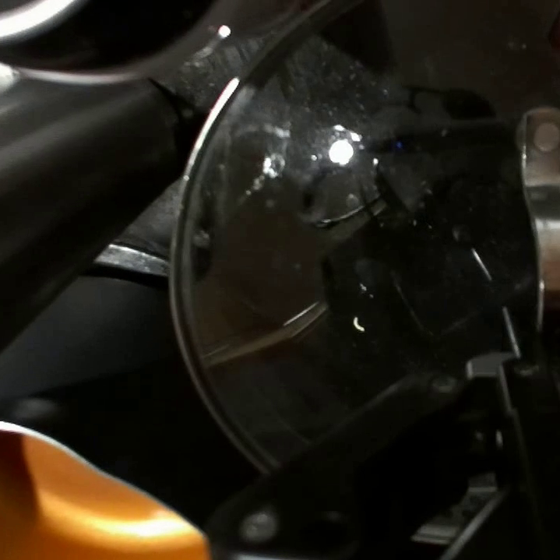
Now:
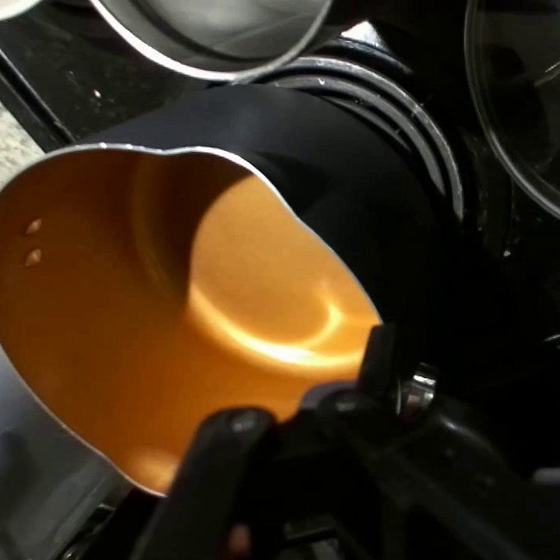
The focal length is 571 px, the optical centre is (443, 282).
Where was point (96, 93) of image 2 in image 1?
out of view
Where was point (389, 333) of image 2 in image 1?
on the gripper
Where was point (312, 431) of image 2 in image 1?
on the gripper
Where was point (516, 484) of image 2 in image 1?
on the gripper
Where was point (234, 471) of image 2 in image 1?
on the gripper
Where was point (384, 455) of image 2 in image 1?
on the gripper
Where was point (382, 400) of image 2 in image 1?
on the gripper
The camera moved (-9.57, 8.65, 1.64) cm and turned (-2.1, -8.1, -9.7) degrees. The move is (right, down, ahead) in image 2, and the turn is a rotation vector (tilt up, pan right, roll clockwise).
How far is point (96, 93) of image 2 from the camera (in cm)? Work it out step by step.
Match in image 1: out of view, so can't triangulate
Estimated depth: about 38.0 cm
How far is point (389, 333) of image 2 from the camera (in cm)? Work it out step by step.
Match in image 1: it moves with the camera, so can't triangulate
Estimated depth: about 14.8 cm
